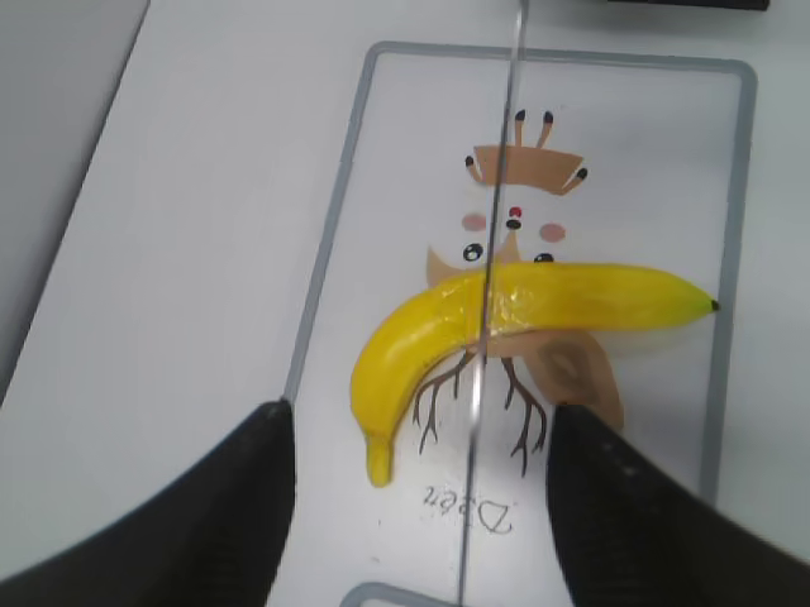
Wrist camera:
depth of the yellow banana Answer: 0.304m
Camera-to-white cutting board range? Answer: 0.337m
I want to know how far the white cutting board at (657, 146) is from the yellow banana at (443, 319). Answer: 0.152m
